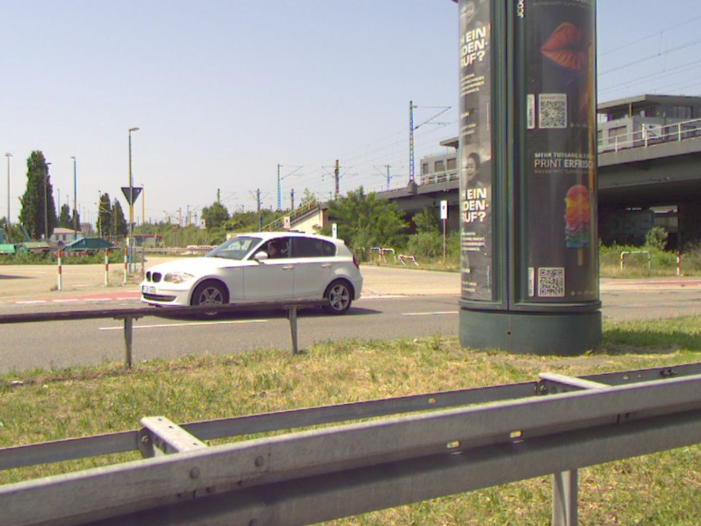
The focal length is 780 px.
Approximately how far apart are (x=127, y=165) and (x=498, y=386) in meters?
56.3

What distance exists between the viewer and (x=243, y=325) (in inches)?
441

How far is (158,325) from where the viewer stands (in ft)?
36.3

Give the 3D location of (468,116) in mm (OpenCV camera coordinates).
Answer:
(1300, -1615, 9213)

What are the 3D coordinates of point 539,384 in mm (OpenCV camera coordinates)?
(1557, 987, 7091)

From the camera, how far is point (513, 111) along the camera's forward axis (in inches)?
350

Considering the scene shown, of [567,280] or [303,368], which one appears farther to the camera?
[567,280]

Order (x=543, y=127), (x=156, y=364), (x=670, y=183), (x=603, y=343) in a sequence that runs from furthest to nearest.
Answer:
(x=670, y=183)
(x=603, y=343)
(x=543, y=127)
(x=156, y=364)

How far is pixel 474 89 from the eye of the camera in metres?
9.19

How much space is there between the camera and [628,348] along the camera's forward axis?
926 centimetres

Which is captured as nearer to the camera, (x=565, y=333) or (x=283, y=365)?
(x=283, y=365)

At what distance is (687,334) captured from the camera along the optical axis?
1032 centimetres

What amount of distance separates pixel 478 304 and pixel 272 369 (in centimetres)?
285

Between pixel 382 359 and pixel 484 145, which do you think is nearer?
pixel 382 359

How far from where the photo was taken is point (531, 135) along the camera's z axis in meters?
8.81

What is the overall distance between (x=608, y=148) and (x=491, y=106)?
4546 cm

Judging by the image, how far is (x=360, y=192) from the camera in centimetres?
6476

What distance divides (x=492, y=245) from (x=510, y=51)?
2039 mm

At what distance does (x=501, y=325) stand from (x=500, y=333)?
0.29 feet

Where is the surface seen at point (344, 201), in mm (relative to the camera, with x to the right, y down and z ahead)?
(-616, -4809, 64424)

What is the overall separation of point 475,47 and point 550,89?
0.90m

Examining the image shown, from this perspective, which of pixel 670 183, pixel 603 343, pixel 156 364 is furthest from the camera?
pixel 670 183

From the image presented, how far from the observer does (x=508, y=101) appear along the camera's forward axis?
8874mm
